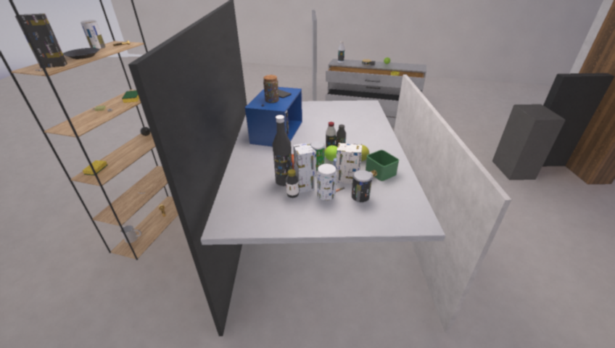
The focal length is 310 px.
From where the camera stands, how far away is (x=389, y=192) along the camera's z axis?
129.2 centimetres

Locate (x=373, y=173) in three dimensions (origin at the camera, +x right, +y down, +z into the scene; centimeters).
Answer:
(28.4, -0.2, 134.7)

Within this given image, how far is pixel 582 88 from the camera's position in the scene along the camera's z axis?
7.115ft

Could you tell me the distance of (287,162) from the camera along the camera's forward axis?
127.4 centimetres

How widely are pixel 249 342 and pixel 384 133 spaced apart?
1227mm

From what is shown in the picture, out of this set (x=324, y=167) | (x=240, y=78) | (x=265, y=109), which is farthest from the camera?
(x=240, y=78)

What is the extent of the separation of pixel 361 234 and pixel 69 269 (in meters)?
1.691

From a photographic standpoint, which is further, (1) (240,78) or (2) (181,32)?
(1) (240,78)

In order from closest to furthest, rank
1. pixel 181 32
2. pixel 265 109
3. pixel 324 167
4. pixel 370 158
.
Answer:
pixel 181 32 < pixel 324 167 < pixel 370 158 < pixel 265 109

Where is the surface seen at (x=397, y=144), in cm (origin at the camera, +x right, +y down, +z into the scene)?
(46.3, -15.0, 161.2)

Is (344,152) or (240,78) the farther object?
(240,78)

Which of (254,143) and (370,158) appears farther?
(254,143)

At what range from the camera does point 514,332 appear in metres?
1.444

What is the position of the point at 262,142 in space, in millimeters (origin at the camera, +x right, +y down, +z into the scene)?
(-228, -161, 1608)

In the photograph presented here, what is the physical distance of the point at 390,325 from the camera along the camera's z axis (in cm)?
147.9

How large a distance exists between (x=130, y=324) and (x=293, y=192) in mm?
1043

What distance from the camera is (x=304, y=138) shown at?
168.0 centimetres

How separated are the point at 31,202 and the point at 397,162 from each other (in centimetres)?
253.4

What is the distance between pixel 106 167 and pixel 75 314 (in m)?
0.732

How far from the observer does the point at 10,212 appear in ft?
7.092

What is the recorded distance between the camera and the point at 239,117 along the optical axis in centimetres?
187.5

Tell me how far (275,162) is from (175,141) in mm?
430

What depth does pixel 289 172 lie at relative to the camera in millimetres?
1217
